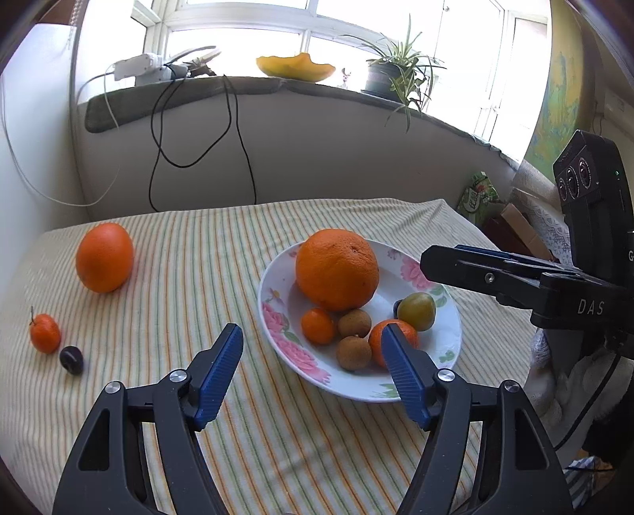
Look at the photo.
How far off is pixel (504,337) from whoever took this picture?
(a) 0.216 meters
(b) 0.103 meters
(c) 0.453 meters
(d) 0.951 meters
(a)
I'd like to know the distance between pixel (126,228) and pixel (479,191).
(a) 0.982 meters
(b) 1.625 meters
(a)
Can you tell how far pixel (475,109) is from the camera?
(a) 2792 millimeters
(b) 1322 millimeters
(b)
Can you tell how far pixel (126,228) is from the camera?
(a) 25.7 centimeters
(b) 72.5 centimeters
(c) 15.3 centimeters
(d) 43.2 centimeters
(a)
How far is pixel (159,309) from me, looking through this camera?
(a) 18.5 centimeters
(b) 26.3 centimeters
(a)
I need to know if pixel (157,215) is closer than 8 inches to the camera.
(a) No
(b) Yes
(a)
